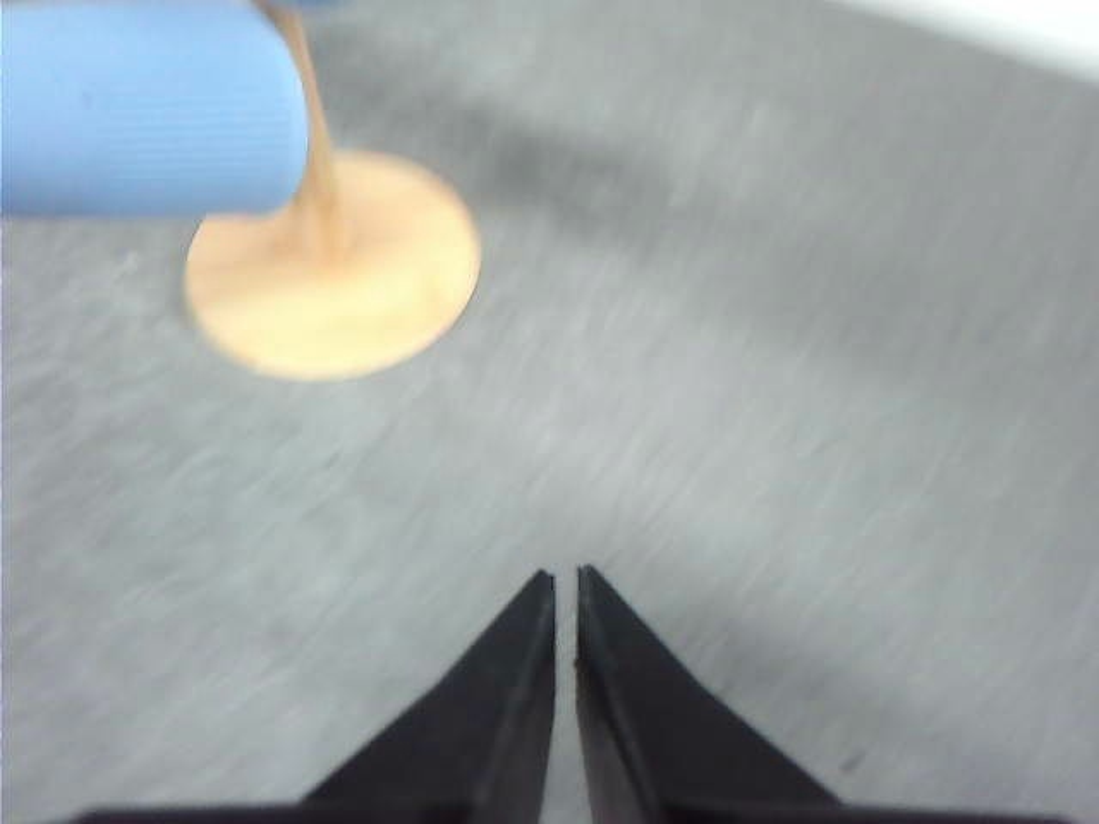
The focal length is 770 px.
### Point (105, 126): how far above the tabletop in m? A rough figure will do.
0.16 meters

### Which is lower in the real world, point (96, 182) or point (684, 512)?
Point (684, 512)

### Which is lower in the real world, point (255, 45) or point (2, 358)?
Point (2, 358)

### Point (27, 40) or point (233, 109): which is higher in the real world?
Point (27, 40)

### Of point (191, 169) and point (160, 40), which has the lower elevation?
Point (191, 169)

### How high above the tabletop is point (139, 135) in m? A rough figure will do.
0.15 meters

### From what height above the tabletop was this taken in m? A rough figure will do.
0.31 meters

